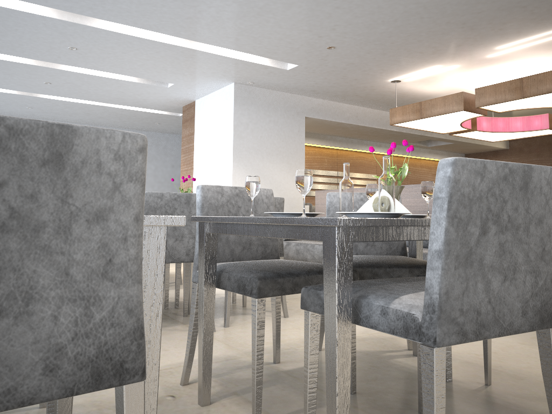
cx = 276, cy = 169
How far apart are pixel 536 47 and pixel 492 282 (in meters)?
5.02

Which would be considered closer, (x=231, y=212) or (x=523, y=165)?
(x=523, y=165)

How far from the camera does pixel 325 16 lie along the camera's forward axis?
4.44 metres

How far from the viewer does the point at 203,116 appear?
7.43 m

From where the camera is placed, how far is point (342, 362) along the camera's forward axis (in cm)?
106

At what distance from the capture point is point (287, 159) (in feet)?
23.2

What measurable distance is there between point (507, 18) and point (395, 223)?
13.4 feet

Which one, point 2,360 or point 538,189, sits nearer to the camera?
point 2,360

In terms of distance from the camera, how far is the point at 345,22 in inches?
181

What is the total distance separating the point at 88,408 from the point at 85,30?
4.17m

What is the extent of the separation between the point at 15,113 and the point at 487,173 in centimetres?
954

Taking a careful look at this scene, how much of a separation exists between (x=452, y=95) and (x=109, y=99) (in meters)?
5.24

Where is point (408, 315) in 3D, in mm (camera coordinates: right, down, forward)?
(279, 307, 1005)

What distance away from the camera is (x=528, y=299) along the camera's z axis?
42.5 inches

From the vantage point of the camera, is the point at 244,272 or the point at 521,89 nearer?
the point at 244,272

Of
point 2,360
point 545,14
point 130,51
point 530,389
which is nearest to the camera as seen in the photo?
point 2,360

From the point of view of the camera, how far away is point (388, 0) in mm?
4099

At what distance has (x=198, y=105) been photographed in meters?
7.61

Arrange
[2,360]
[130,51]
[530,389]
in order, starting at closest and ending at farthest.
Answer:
[2,360]
[530,389]
[130,51]

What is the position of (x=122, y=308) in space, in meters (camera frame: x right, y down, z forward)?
(-0.23, 0.21, 0.71)

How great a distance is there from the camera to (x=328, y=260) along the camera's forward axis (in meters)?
1.09

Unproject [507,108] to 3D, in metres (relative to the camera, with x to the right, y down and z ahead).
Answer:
(2.65, -0.70, 5.46)

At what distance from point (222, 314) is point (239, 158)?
3.68 meters
